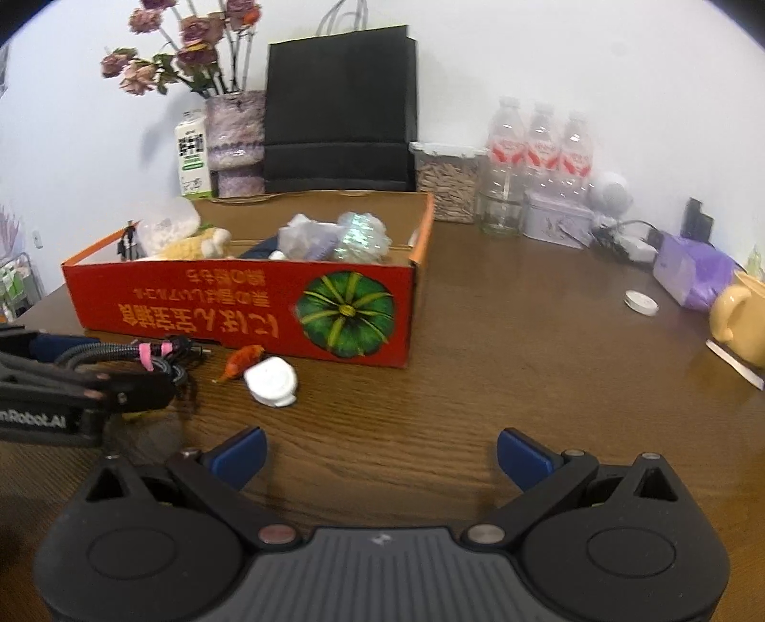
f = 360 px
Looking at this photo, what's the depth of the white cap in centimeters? Somewhere near 19.9 cm.
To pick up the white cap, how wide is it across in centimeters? 3.0 cm or so.
